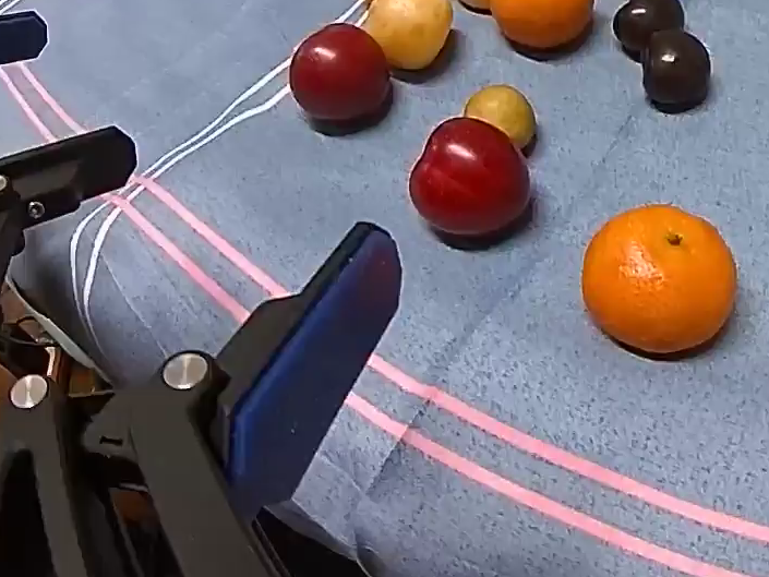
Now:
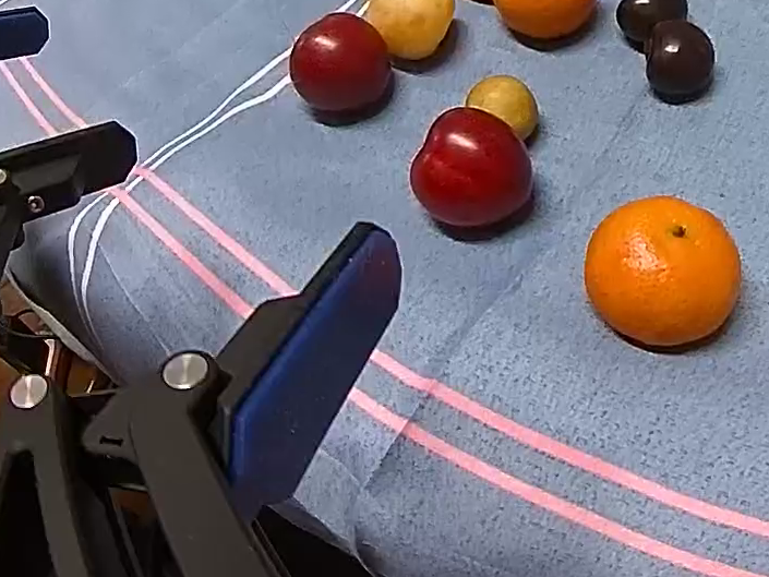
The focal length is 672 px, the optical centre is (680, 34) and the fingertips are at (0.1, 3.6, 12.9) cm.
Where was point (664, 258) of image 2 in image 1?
[660, 267]
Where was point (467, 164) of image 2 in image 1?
[465, 173]
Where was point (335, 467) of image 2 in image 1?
[336, 474]
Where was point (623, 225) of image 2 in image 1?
[620, 233]
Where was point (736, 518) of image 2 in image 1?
[733, 523]
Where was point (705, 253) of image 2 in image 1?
[701, 261]
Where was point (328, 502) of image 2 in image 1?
[330, 508]
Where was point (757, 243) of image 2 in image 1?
[753, 251]
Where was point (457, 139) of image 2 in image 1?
[455, 148]
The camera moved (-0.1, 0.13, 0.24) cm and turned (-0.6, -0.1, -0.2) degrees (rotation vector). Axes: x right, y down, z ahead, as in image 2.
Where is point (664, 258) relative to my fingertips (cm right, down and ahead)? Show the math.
Match in image 1: (660, 267)
Lens distortion: small
Corrected for the turn = (660, 267) rotated by (0.6, 0.1, 0.2) degrees = (660, 259)
Shift in x = 660 - 664 = -4 px, too small to triangulate
Estimated depth ≈ 17.0 cm
Right of the camera ≈ -0.4 cm
Down from the camera ≈ 5.9 cm
From the fingertips = (right, down, depth) - fingertips = (-0.4, 5.9, 17.0) - (0.1, 3.6, 12.9) = (-0.5, 2.3, 4.1) cm
Would closing now pinch that exact spot? no
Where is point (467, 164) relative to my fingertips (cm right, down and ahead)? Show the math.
Match in image 1: (465, 173)
Lens distortion: small
Corrected for the turn = (465, 173) rotated by (0.6, 0.1, 0.2) degrees = (466, 165)
Shift in x = 466 - 467 = -1 px, too small to triangulate
Estimated depth ≈ 19.6 cm
Right of the camera ≈ -6.5 cm
Down from the camera ≈ 4.0 cm
From the fingertips = (right, down, depth) - fingertips = (-6.5, 4.0, 19.6) - (0.1, 3.6, 12.9) = (-6.6, 0.4, 6.7) cm
Would closing now pinch that exact spot? no
